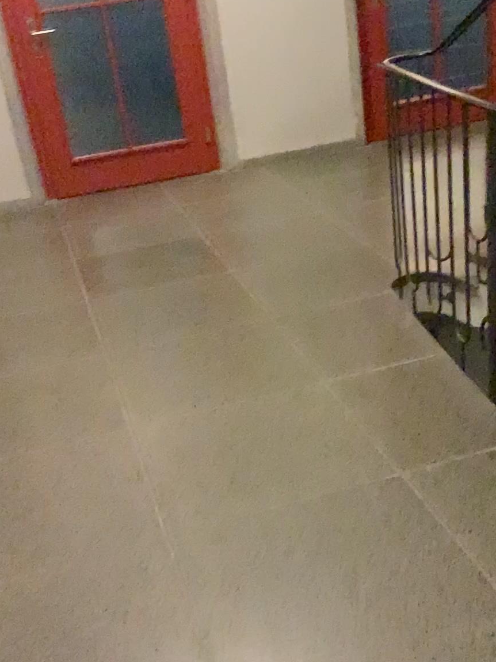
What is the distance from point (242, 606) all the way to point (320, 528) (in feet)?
1.13

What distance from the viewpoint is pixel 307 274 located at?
4243mm

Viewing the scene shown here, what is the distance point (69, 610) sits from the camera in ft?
7.27

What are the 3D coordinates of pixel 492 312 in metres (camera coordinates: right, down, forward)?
(0.73, -0.06, 2.72)

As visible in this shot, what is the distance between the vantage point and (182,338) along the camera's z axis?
3686 millimetres

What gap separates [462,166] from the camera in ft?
9.96

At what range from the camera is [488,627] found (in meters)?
1.95

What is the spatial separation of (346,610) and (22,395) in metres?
1.72

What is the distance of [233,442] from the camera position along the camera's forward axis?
2857 millimetres

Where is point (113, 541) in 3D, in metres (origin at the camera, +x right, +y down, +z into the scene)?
(-0.36, 0.57, 2.46)

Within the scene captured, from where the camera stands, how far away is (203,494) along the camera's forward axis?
2.61 m

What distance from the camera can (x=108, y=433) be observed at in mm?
3017

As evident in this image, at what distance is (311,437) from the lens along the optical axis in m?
2.82

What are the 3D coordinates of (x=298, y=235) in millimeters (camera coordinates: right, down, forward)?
(265, -498, 4810)
